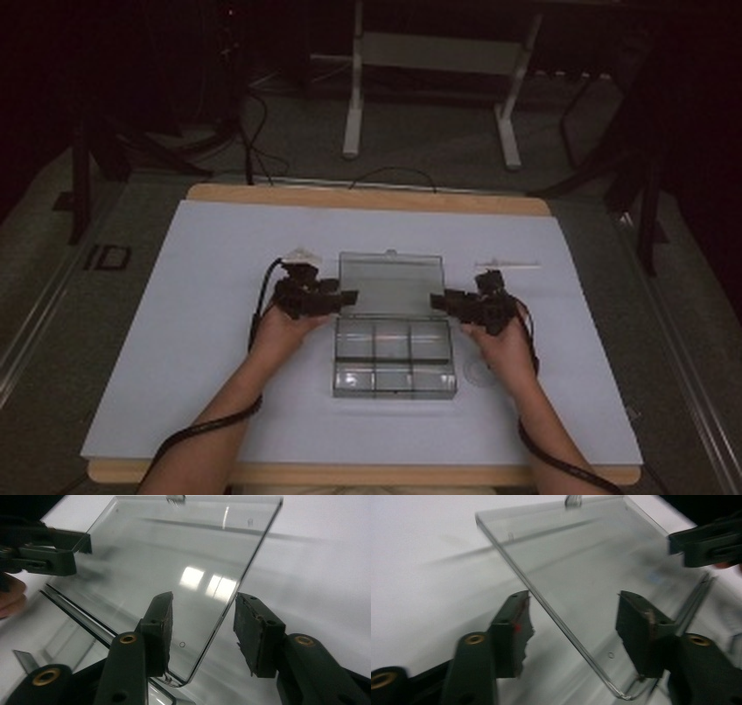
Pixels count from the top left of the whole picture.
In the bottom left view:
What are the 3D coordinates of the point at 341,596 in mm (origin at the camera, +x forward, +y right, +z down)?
(125, 104, -2)

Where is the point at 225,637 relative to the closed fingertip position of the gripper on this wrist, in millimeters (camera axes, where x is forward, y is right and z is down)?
(28, 21, 21)

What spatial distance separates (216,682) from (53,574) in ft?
0.542

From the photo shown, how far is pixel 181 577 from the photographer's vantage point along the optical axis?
0.185 metres

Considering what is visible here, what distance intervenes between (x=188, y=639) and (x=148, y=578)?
0.085 m

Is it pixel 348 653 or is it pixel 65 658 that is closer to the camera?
pixel 348 653

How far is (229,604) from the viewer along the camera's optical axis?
14.9cm

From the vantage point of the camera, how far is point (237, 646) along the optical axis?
0.134 meters

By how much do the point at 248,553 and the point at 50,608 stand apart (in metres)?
0.246

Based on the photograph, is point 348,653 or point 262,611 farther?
point 348,653

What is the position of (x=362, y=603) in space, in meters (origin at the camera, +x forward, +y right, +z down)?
(0.119, 0.112, 0.003)

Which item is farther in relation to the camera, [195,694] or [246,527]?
[246,527]

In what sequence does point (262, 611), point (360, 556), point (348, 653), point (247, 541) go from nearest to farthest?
point (262, 611)
point (348, 653)
point (360, 556)
point (247, 541)

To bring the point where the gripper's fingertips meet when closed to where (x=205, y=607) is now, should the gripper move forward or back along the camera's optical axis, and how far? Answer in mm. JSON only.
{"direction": "forward", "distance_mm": 47}

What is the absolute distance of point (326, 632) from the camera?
0.118 m

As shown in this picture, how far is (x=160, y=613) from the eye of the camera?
78 mm

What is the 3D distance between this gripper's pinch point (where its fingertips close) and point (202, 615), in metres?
0.044

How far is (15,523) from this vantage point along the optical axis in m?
0.203

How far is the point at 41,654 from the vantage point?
0.203 meters

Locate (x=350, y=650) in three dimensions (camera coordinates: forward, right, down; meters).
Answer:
(0.109, 0.096, 0.029)

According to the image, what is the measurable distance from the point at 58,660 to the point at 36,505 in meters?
0.488

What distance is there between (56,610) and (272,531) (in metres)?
0.260

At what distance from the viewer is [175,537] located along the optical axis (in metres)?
0.220

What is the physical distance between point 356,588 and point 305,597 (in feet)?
0.100

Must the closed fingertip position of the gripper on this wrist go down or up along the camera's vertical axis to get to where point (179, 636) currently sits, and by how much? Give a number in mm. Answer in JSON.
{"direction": "down", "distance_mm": 23}

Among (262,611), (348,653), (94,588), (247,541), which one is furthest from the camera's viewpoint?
(94,588)

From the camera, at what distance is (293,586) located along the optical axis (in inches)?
5.54
